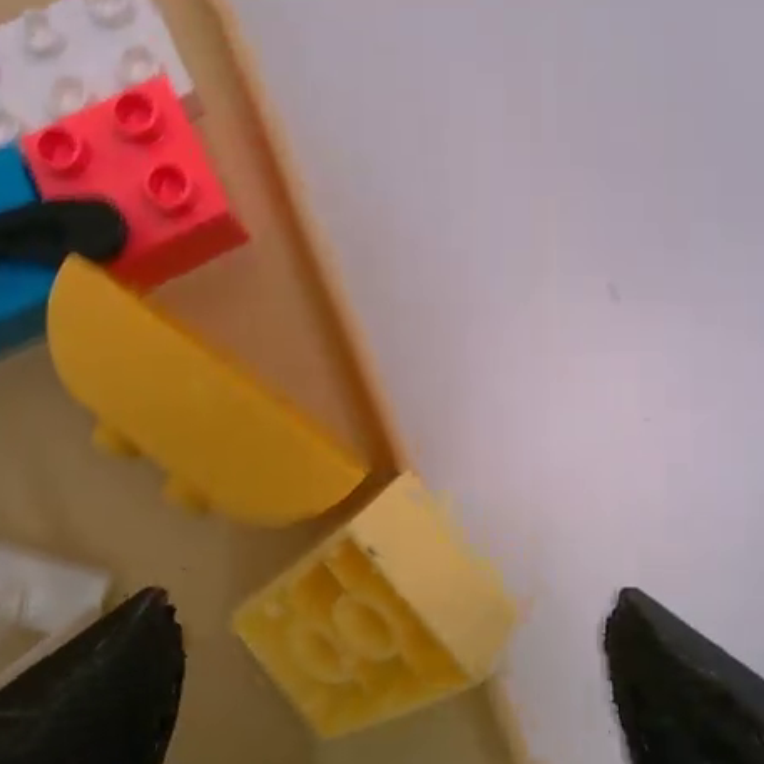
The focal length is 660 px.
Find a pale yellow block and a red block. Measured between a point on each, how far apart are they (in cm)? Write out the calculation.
Pale yellow block: pixel (390, 617), depth ≈ 11.2 cm
Red block: pixel (129, 149), depth ≈ 12.8 cm
Offset in the image plane ≈ 10.0 cm
Depth offset = 12.8 - 11.2 = 1.6 cm
Straight-line distance = √(offset in the image plane² + depth offset²) = √(10.0² + 1.6²) = 10.1 cm
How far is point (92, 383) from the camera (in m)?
0.113
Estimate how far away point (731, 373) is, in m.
0.142
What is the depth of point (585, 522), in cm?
14.1
